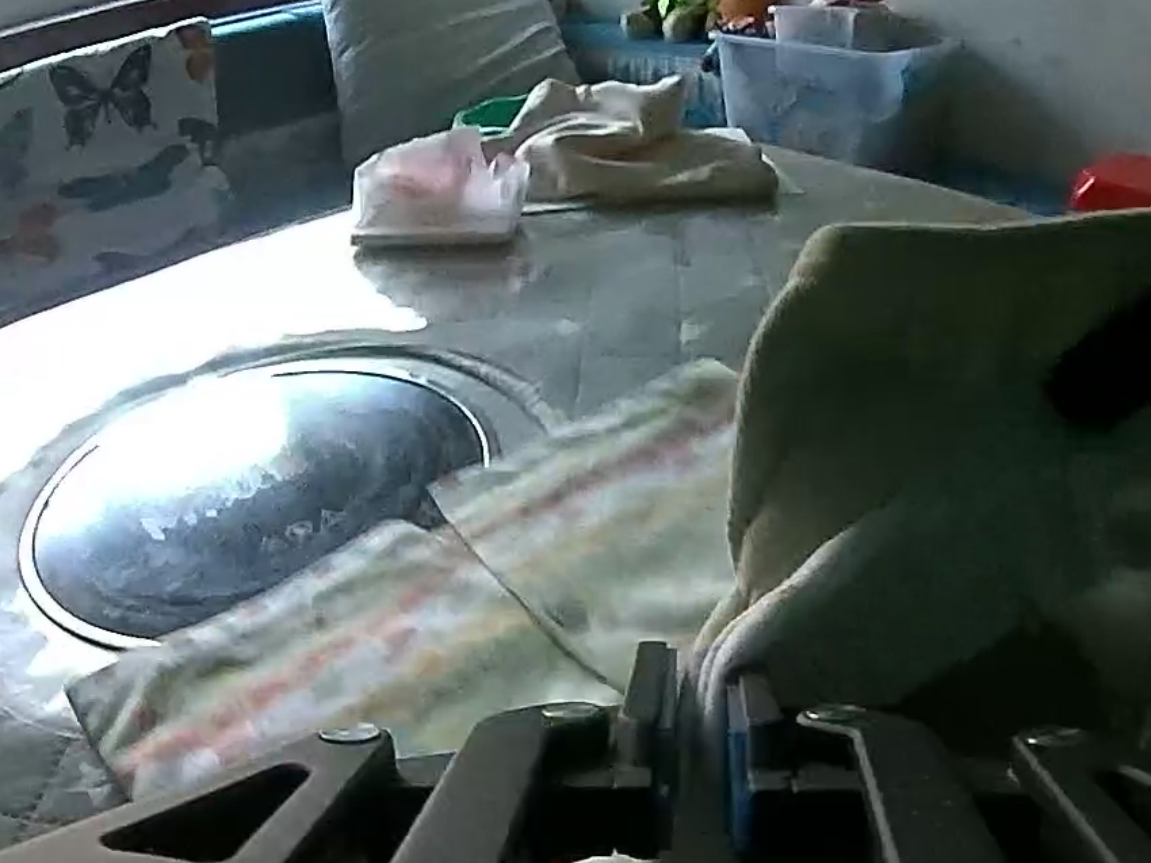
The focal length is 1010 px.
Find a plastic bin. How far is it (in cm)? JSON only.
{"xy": [830, 88], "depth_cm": 184.4}
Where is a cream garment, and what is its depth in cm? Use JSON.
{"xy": [911, 447], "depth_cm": 18.5}
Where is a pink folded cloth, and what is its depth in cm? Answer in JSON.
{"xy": [438, 197], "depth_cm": 69.3}
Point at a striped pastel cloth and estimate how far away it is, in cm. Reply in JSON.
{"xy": [424, 623], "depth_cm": 33.5}
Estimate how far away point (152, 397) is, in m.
0.51
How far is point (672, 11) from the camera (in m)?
2.23
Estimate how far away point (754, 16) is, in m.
2.02
